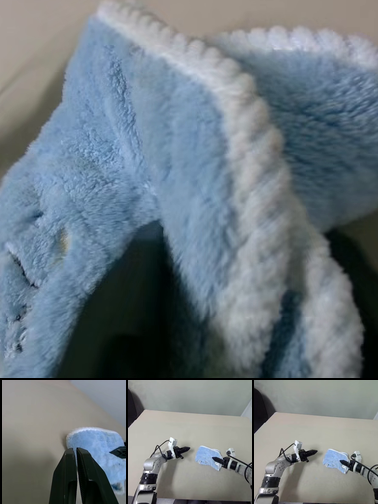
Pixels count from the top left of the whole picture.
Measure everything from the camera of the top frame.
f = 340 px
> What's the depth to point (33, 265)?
The range from the camera to point (33, 265) is 10.5 centimetres.
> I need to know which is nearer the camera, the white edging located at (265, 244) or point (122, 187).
Comparing the white edging located at (265, 244) and point (122, 187), the smaller distance from the camera belongs to the white edging located at (265, 244).
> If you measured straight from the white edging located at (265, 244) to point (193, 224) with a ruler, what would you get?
The white edging located at (265, 244) and point (193, 224) sit about 1.4 centimetres from each other.
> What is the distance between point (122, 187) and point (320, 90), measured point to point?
Going straight from point (122, 187) to point (320, 90) covers 5.9 centimetres.
